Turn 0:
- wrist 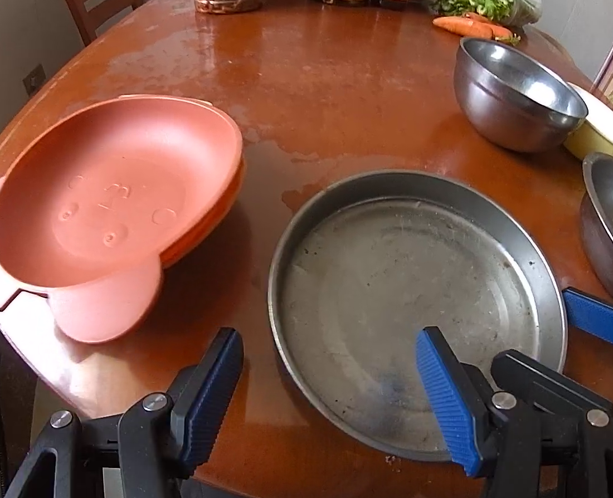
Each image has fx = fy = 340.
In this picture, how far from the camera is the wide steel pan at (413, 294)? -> 5.9 inches.
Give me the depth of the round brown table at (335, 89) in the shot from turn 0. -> 10.0 inches.
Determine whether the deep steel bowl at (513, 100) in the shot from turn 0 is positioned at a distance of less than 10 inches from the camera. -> Yes.
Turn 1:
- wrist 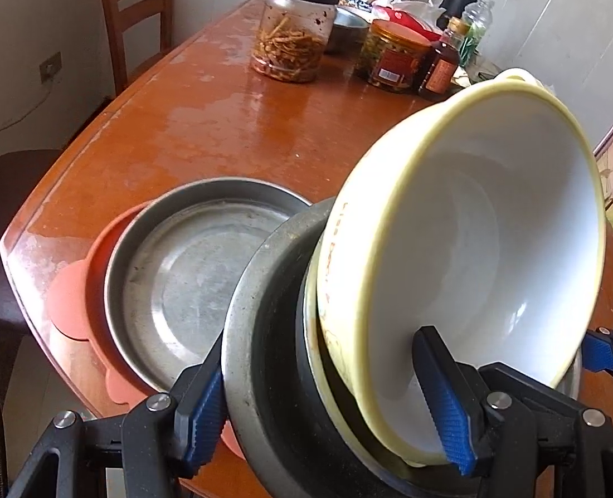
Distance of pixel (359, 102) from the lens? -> 16.9 inches.
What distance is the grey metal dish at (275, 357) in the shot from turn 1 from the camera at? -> 4.0 inches.
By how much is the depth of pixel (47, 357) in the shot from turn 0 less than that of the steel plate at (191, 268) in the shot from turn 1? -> 2.9 inches.
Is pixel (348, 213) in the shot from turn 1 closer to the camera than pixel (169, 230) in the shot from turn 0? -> Yes.
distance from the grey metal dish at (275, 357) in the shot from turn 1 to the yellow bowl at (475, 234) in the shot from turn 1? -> 3.5 inches.
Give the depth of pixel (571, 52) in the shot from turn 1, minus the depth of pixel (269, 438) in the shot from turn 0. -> 32.0 inches.
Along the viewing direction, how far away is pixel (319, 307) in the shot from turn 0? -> 5.6 inches.
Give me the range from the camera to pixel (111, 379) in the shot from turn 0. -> 4.8 inches.
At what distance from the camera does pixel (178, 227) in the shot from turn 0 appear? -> 5.8 inches.
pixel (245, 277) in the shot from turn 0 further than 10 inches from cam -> No.
